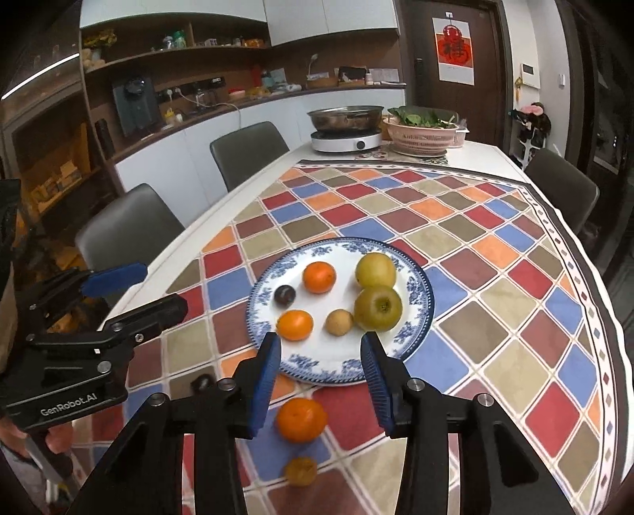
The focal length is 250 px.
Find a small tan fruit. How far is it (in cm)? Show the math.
Location: (339, 322)
Opposite edges: (325, 322), (354, 322)
Size in the image = 354 − 325 = 29 px
Actual size ≈ 2.9 cm
Depth = focal length × actual size / size in the image = 250 × 2.9 / 29 = 25.0 cm
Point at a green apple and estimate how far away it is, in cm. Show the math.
Location: (377, 308)
Opposite edges: (354, 304), (402, 311)
Size in the image = √((402 − 354)² + (311 − 304)²) = 49 px
Actual size ≈ 4.6 cm
Depth = focal length × actual size / size in the image = 250 × 4.6 / 49 = 23.5 cm
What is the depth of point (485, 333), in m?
0.22
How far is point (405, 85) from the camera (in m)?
1.42
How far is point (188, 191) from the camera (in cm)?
97.6
